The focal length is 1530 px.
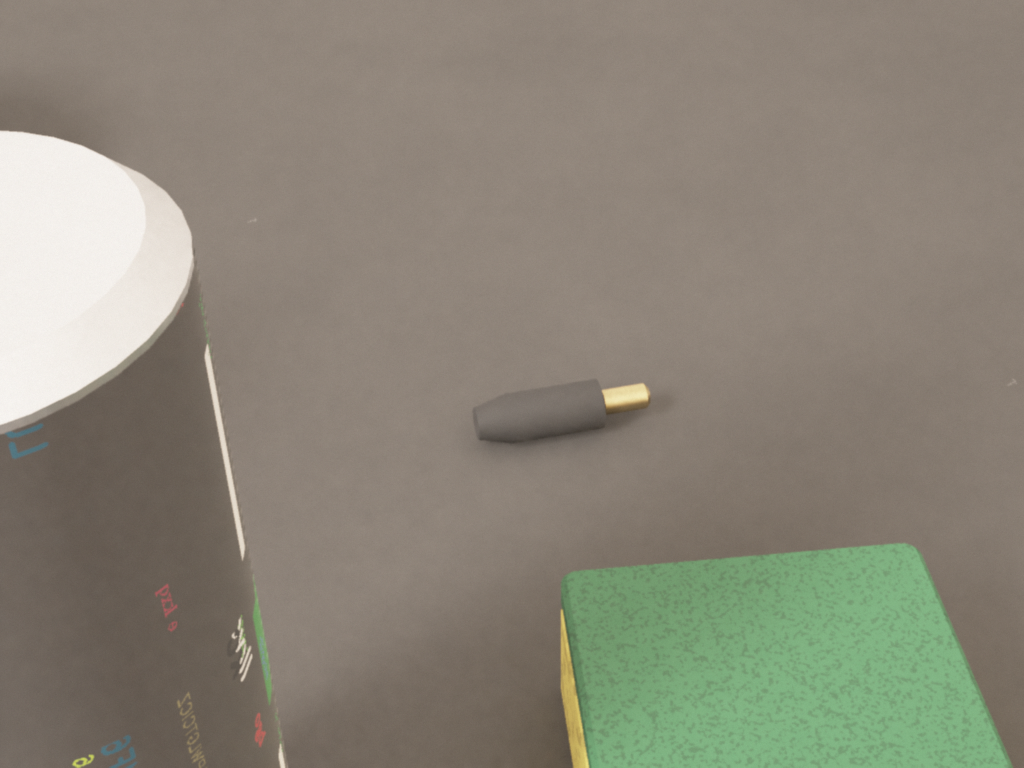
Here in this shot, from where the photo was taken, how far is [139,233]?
0.15 metres

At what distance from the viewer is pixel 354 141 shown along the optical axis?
430mm

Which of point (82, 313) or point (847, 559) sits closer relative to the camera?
point (82, 313)

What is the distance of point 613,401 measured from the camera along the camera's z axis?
328 millimetres

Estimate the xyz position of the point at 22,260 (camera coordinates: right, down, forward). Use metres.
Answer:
(-0.047, -0.012, 0.148)

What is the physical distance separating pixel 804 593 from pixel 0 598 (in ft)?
0.48

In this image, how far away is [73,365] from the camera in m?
0.14

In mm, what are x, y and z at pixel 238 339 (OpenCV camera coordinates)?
(-64, -10, 360)

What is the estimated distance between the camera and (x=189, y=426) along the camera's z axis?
15.6cm

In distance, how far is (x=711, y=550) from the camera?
30.3 cm

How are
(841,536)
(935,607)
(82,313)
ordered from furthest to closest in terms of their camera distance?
1. (841,536)
2. (935,607)
3. (82,313)

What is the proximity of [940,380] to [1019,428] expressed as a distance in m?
0.02

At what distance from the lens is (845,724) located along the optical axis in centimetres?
23.3

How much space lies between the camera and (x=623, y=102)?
0.44 meters

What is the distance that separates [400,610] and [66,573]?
0.484 feet

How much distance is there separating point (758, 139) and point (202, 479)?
0.965ft

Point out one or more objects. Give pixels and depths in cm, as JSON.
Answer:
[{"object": "plug", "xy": [554, 410], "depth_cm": 32.3}]
